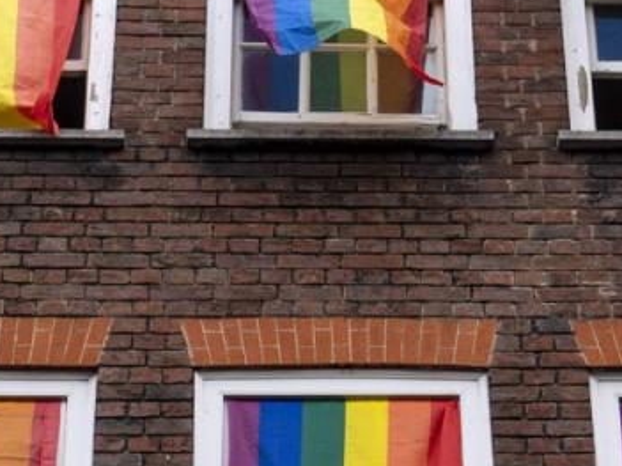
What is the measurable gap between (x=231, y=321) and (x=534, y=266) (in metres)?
1.59

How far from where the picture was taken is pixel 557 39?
35.1 feet

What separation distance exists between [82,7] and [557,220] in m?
2.95

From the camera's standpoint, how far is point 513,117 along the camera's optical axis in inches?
411

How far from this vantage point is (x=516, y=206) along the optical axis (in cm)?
1015

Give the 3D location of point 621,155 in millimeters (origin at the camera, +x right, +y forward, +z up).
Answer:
(1655, 10292, 416)

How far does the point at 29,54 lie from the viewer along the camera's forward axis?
34.6ft

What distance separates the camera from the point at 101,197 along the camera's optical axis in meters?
10.2

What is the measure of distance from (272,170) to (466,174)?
40.8 inches

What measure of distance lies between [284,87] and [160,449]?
7.86 feet

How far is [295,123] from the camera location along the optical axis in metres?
10.4

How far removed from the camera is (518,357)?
9.68 metres

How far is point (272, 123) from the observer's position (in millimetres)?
10453

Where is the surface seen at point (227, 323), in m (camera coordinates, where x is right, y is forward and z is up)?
(-0.42, 9.76, -0.46)

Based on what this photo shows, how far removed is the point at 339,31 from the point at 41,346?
2.43 m

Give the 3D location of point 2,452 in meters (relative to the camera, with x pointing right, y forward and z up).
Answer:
(-1.50, 9.42, -1.07)

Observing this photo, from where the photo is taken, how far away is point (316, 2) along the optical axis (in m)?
10.7

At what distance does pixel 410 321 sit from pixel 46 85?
2377 mm
